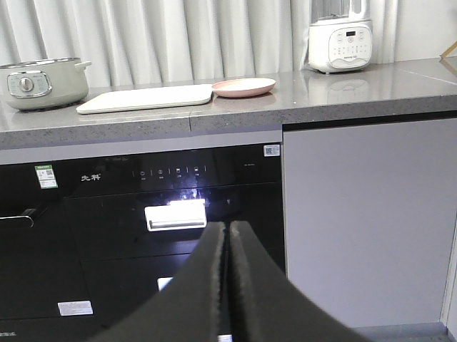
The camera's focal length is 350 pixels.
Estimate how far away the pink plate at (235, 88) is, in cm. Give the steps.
Physical span ≈ 17.4 cm
Opposite edges: (213, 90), (273, 85)
Apparent span = √((273 − 213)² + (90 − 85)²) = 60 px
Distance from the camera = focal length × physical span / apparent span = 350 × 17.4 / 60 = 101.5 cm
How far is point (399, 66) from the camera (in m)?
1.293
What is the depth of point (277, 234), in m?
0.997
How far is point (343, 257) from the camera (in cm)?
102.1
